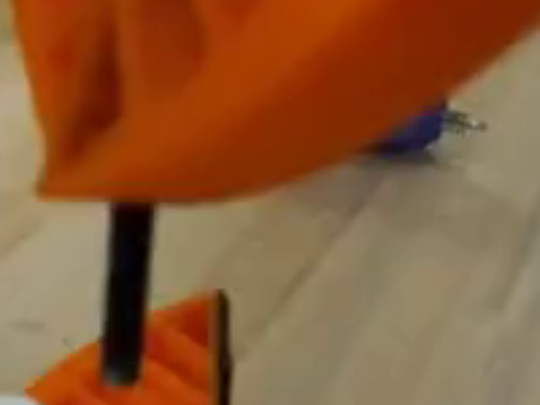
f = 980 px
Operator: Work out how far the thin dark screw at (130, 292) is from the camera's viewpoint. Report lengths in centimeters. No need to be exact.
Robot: About 13 cm.
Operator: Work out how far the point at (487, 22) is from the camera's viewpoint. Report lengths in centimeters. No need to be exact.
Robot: About 8 cm.
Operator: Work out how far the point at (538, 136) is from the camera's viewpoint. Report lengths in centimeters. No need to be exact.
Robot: About 62 cm.
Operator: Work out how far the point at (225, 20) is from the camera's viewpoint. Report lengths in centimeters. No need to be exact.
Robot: About 9 cm.
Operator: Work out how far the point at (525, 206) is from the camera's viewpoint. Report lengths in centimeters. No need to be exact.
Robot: About 55 cm.
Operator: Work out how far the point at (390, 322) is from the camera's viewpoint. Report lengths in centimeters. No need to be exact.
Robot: About 46 cm.
